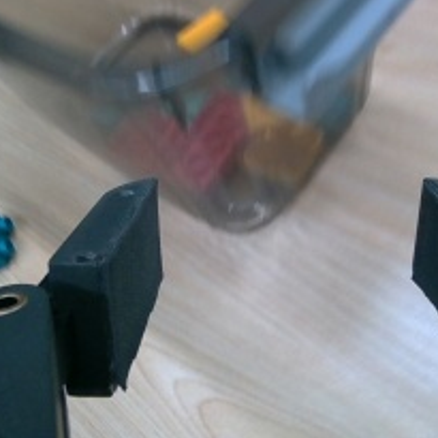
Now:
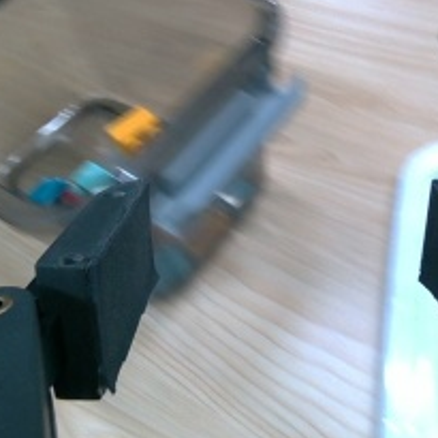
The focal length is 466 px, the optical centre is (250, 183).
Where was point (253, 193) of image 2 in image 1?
[355, 108]
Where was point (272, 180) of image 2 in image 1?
[377, 93]
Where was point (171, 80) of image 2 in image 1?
out of view
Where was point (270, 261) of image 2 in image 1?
[380, 184]
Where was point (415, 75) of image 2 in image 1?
out of view
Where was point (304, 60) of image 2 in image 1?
out of view
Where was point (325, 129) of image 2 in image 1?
[435, 33]
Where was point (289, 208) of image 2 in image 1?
[398, 123]
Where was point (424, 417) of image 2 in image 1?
out of view
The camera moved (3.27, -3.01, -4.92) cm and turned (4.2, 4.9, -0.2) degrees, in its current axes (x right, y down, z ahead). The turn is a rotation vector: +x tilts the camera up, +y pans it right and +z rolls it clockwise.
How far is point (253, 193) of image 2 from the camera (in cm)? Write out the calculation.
Match in image 1: (355, 108)
Lens distortion: small
Without the rotation = (355, 108) rotated by (-4.2, -4.9, 0.2) degrees = (313, 144)
Shift in x = 313 - 253 = 60 px
Pixels from centre = 313 - 250 = 63 px
Depth = (focal length * move right - pixels from centre * move ahead) / shift = (466 * 3.27 - 63 * (-4.92)) / 60 = (1523.82 - (-309.96)) / 60 = 1833.78 / 60 = 30.6 cm
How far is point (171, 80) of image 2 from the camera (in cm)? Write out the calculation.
Match in image 1: out of view, so can't triangulate
Depth by eye ≈ 34.3 cm
